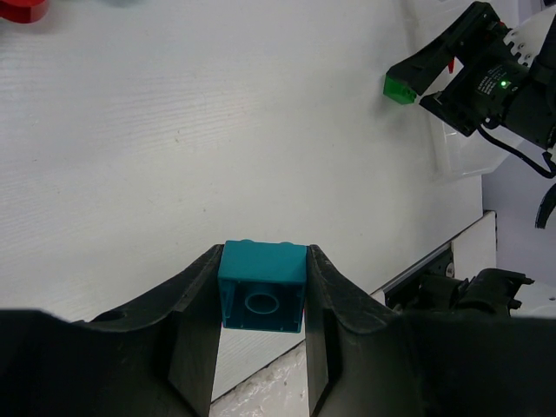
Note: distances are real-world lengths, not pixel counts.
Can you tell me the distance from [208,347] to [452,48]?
0.38 m

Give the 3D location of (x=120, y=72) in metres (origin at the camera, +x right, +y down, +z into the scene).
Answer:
(-0.121, -0.110, 0.263)

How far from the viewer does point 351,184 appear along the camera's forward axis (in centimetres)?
43.7

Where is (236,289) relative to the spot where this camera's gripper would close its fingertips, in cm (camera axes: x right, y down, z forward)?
(-0.8, 1.1, -2.4)

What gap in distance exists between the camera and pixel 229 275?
121 millimetres

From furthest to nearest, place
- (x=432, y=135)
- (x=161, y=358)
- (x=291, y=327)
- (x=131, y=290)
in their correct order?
(x=432, y=135)
(x=131, y=290)
(x=291, y=327)
(x=161, y=358)

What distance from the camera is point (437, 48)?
367mm

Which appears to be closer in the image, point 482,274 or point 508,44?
point 508,44

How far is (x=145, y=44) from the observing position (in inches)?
10.72

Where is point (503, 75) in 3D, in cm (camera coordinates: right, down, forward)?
(22.3, -13.5, 32.7)

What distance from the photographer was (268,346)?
1.251ft

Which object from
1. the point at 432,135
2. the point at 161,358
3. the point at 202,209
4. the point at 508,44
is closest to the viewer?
the point at 161,358

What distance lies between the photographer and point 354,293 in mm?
91

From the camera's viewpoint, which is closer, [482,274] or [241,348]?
[241,348]

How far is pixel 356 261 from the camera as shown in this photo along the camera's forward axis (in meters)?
0.46

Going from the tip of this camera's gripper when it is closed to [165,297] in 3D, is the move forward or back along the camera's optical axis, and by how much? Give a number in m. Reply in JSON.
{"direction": "back", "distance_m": 0.062}

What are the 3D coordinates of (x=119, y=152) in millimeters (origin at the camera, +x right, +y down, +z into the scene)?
(-123, -49, 269)

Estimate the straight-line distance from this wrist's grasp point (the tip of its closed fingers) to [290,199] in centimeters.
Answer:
23.2

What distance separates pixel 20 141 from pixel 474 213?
0.71 metres

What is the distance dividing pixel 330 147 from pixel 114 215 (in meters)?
0.25

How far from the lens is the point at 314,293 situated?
0.10 meters

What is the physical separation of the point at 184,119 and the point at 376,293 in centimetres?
35.8

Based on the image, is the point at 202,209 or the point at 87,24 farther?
the point at 202,209

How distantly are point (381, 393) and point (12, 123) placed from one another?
0.906 ft

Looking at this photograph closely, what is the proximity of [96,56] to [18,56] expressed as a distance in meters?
0.05

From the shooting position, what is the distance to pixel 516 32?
338 mm

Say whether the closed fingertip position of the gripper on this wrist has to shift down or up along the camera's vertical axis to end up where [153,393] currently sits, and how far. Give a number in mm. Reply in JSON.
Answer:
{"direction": "down", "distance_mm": 19}
